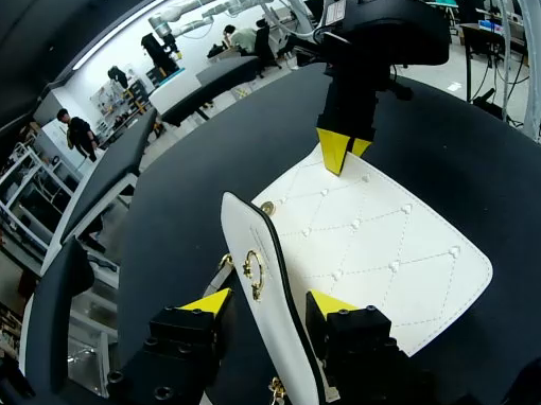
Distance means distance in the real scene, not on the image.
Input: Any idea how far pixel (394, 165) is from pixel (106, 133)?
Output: 233 inches
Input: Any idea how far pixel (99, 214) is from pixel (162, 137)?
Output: 136 inches
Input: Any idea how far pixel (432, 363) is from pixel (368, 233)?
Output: 5 inches
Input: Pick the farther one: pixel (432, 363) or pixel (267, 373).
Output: pixel (267, 373)
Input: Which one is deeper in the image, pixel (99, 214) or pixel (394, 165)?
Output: pixel (99, 214)
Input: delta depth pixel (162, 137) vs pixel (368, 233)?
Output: 150 inches
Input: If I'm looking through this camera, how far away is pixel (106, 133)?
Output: 165 inches
